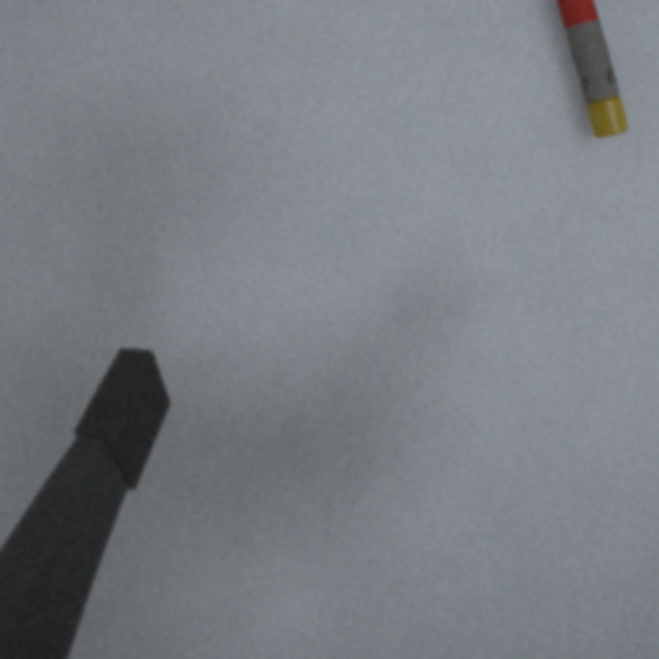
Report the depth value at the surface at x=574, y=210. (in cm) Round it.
approx. 19 cm

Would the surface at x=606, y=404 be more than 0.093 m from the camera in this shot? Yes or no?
yes

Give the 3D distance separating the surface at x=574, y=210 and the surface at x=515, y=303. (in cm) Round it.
approx. 4 cm

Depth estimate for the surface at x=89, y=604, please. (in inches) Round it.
approx. 13 in

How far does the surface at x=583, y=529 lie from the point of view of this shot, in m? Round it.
approx. 0.23 m

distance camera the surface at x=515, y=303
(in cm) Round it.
approx. 21 cm

